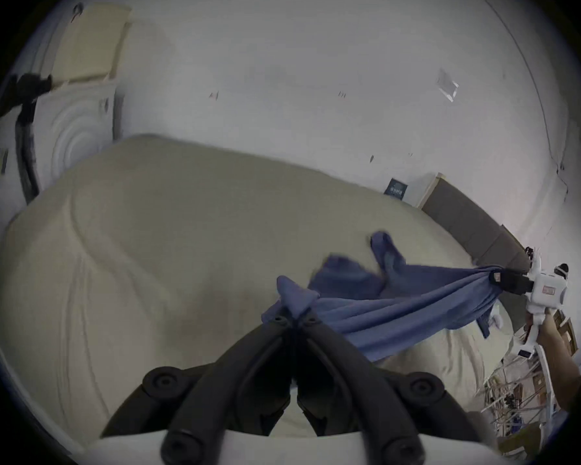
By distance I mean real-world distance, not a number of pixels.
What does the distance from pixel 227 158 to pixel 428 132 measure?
1277 mm

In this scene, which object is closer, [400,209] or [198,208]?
[198,208]

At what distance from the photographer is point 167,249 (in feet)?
0.910

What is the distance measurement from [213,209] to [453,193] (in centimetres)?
139.6

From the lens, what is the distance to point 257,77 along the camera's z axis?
2.306 feet

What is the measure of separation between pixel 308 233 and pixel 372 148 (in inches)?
34.27

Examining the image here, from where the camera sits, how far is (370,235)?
21.92 inches

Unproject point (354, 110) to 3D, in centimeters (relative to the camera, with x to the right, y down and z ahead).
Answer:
(34.8, -67.6, 83.7)

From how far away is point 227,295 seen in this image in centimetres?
25.9

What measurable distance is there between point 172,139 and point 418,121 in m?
1.439

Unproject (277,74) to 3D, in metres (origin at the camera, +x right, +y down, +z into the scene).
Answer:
(-0.071, -0.789, 0.699)

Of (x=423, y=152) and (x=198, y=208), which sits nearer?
(x=198, y=208)

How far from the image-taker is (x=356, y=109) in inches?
32.75

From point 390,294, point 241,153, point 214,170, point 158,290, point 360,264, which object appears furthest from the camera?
point 241,153

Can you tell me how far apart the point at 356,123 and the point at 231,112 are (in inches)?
26.98

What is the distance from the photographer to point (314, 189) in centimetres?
70.8

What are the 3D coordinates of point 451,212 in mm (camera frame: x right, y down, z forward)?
(1062, -132, 914)

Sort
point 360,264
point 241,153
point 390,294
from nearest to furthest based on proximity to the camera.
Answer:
point 390,294 < point 360,264 < point 241,153

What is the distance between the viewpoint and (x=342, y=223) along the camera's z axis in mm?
557

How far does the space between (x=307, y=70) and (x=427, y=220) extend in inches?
45.82

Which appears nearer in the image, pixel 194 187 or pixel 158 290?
pixel 158 290

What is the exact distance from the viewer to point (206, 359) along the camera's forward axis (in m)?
0.179

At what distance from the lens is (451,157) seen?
1.008 meters
